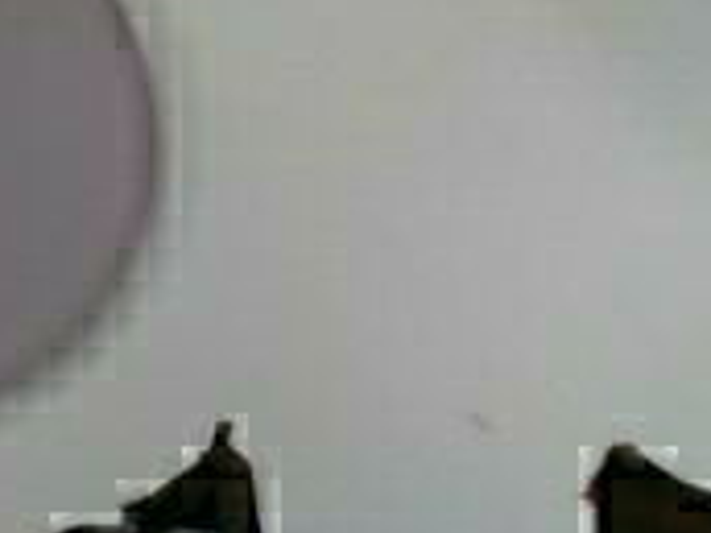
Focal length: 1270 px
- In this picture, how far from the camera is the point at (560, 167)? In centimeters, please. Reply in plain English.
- The distance between the lens and the point at (560, 167) is 59.0 cm.
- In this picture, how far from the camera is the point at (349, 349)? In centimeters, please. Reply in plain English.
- The distance between the lens and the point at (349, 349) is 57.2 cm.
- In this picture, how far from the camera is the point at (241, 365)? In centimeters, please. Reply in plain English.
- The distance between the lens and the point at (241, 365) is 56.4 cm.
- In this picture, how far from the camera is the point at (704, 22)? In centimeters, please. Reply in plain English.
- The distance between the lens and the point at (704, 22) is 60.1 cm.
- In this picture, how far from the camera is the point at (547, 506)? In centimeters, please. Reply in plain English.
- The distance between the lens and the point at (547, 506) is 58.2 cm.
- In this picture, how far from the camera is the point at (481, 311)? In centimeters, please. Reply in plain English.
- The distance between the lens and the point at (481, 311) is 58.2 cm.
